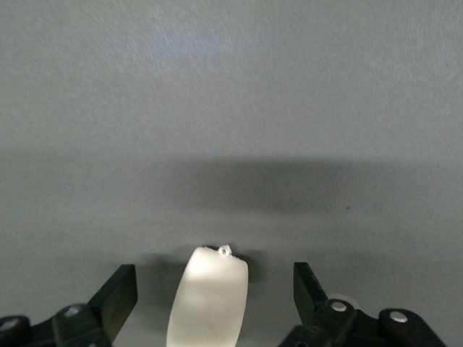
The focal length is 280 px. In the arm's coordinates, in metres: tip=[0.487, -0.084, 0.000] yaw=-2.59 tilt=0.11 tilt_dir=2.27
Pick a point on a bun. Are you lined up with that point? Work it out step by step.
Bun: at (208, 298)
Spot straight below the gripper: (216, 282)
Offset right in the image ≈ -0.002 m
Offset up in the image ≈ 0.006 m, ignoring height (the point only appears below the landing spot because of the viewpoint)
Image right, in the arm's axes = (cos(yaw), sin(yaw)) = (cos(-2.59), sin(-2.59)) = (-0.852, -0.524)
Image up, in the arm's axes = (-sin(yaw), cos(yaw)) = (0.524, -0.852)
Move = offset right × image right + offset up × image up = -0.002 × (-0.852, -0.524) + 0.006 × (0.524, -0.852) = (0.005, -0.004) m
Goal = tip + move = (0.487, -0.084) + (0.005, -0.004) = (0.492, -0.088) m
Length of the move = √(0.005² + (-0.004)²) = 0.006 m
Lined up (within 0.02 m)? 0.006 < 0.02, so yes
